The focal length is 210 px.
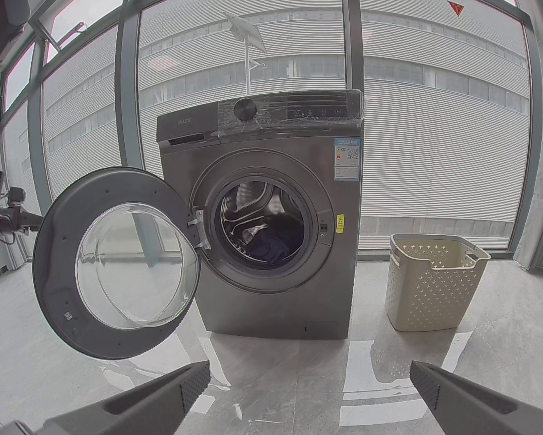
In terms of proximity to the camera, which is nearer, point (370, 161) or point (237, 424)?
point (237, 424)

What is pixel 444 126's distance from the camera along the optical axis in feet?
3.381

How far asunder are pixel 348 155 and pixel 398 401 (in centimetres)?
73.5

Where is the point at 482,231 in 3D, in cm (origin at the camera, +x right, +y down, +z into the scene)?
(157.8, 3.6, 114.5)

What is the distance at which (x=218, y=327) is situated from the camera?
2.617 ft

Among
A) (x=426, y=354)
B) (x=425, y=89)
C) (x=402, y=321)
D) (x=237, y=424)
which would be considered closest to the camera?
(x=237, y=424)

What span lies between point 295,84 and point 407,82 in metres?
0.653

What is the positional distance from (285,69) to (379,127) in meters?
0.648

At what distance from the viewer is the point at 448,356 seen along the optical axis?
0.506 metres

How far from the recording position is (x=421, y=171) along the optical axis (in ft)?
3.758

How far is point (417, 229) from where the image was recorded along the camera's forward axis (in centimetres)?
125.2

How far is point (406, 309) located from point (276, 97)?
0.825 m

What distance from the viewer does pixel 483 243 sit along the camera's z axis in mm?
1166

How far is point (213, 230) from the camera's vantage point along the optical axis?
2.211 ft

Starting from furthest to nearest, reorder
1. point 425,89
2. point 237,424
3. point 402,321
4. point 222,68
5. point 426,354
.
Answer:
point 222,68 > point 425,89 > point 402,321 > point 426,354 > point 237,424

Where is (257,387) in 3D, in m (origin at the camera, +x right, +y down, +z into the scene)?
(-0.063, 0.539, 0.558)

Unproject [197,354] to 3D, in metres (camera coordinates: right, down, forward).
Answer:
(-0.309, 0.517, 0.716)

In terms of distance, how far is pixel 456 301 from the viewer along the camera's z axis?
23.20 inches

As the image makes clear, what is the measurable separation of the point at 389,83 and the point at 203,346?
1620 mm

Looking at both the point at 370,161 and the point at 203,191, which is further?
the point at 370,161

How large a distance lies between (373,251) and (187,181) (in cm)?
121.8

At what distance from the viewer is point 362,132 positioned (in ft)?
1.671
